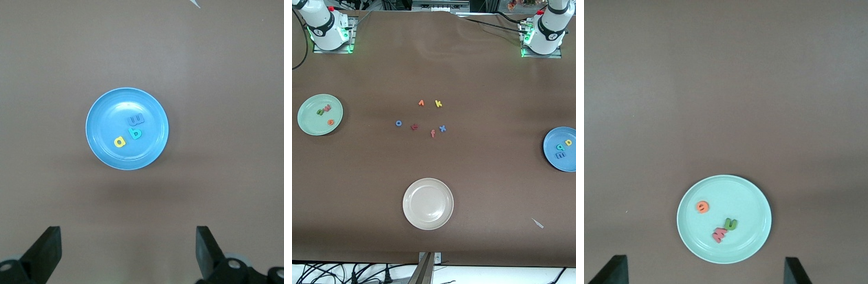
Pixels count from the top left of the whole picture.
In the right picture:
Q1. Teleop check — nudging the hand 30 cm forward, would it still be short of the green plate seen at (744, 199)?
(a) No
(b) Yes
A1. b

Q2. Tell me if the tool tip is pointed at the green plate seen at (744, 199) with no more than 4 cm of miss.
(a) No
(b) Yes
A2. a

